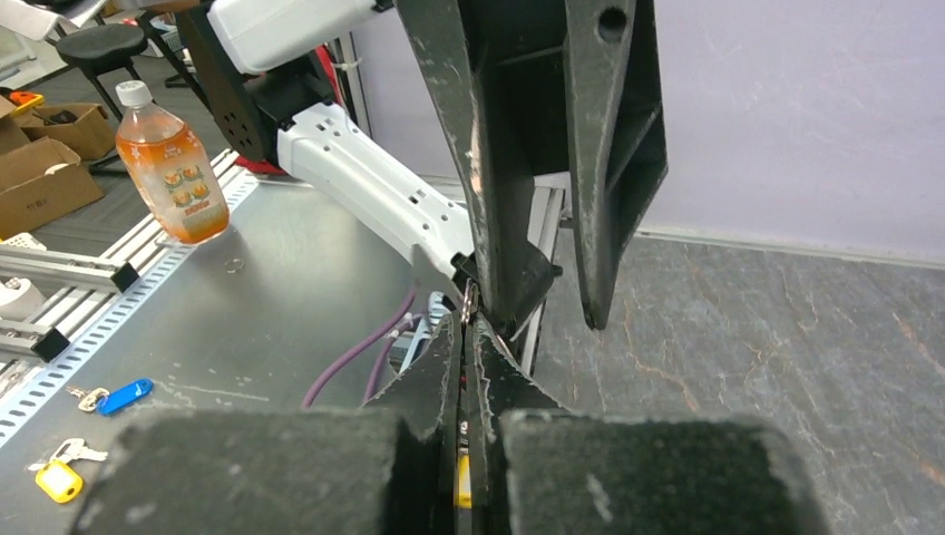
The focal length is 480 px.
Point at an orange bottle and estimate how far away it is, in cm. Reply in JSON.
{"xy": [162, 153], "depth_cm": 54.9}
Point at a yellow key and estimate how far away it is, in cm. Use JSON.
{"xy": [57, 478], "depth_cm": 40.9}
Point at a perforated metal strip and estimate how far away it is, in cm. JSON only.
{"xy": [25, 404], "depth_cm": 47.4}
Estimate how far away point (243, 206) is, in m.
0.704
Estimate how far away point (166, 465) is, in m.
0.031
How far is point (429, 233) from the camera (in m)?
0.388
